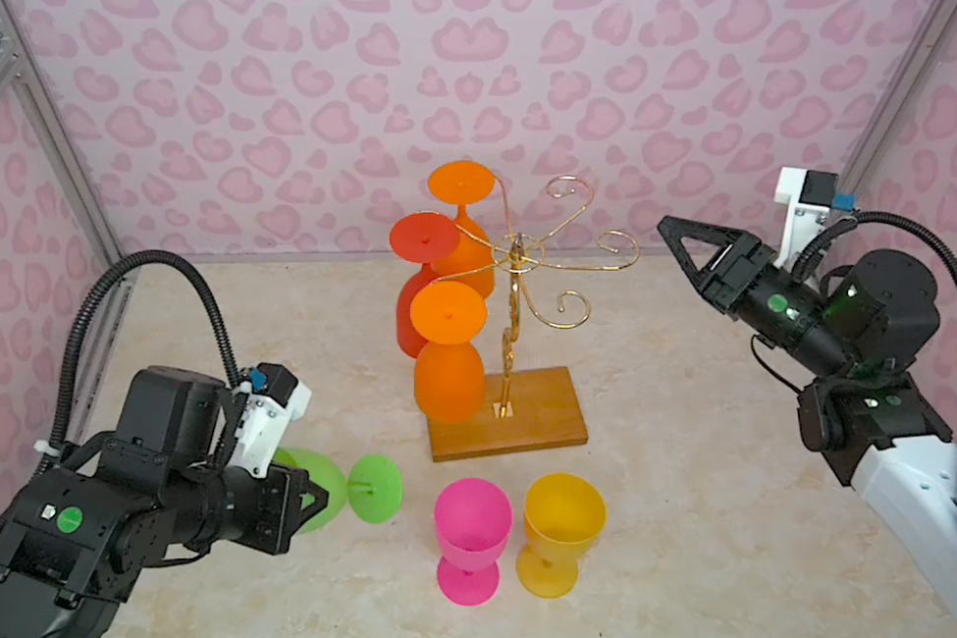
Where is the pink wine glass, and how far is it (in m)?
(472, 515), 0.820 m
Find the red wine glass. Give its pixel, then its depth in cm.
(427, 239), 77.8 cm
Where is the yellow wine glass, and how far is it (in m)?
(565, 513), 0.804 m
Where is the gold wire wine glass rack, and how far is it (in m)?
(519, 257), 0.788 m
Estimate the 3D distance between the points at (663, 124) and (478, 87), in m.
0.280
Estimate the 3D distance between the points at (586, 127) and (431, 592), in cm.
68.3
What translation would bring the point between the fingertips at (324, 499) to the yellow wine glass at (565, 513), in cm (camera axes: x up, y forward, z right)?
-4.7, 12.6, 24.7
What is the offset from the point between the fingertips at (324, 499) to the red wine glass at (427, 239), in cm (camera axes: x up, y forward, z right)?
25.0, 10.0, 9.5
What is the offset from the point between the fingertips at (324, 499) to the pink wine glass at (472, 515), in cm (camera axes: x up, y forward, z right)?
-5.4, 14.2, 14.5
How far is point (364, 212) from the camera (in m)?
1.194
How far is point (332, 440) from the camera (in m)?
1.019
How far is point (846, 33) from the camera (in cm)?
97.4
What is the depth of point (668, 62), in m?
1.009
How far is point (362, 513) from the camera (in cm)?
80.9
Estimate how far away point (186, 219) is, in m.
1.207
